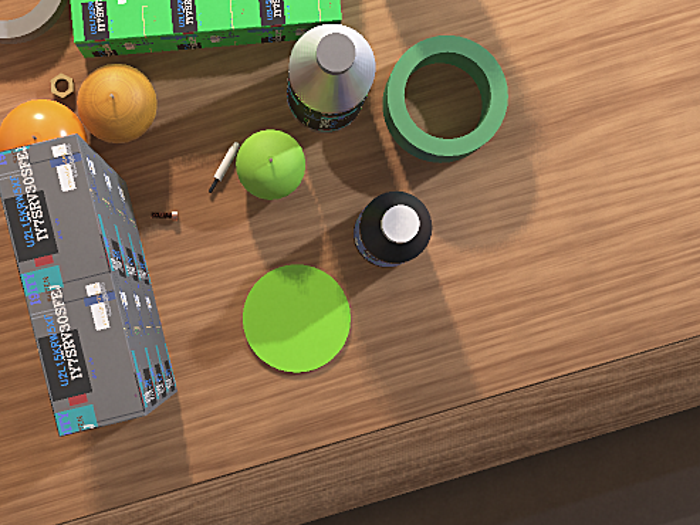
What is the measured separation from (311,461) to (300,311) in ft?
2.525

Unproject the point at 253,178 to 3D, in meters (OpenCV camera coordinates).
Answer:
(-0.083, -0.073, 1.118)

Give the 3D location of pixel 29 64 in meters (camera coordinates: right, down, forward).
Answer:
(-0.287, -0.177, 1.161)

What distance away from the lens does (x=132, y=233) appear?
109.6 cm

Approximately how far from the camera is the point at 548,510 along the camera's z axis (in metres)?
1.488

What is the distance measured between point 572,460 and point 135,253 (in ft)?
2.917

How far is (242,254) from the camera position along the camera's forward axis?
3.822 ft

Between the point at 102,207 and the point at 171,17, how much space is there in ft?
0.863

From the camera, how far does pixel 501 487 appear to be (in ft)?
5.638

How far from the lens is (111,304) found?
85.3cm

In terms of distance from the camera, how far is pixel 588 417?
6.298ft

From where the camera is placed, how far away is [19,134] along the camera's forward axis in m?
1.089

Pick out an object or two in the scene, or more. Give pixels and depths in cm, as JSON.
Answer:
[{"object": "bottle", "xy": [330, 78], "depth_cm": 101.3}, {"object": "box", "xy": [84, 284], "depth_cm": 85.2}]

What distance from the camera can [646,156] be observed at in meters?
1.193

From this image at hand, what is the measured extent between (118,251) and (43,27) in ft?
1.007
